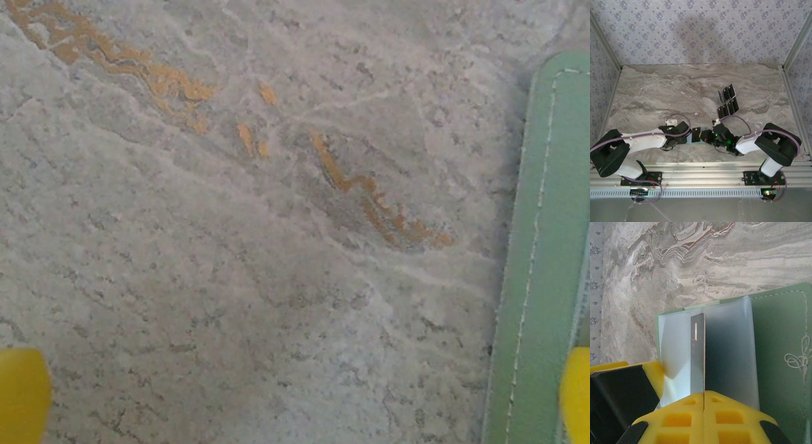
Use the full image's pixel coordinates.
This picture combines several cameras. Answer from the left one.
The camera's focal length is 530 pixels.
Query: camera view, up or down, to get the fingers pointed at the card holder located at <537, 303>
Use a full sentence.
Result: As shown by the wrist cam, the gripper reaches the card holder located at <537, 303> in aim by moving up.
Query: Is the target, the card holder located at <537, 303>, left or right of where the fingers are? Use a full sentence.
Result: Aligning the TCP with the card holder located at <537, 303> requires a shift to the right.
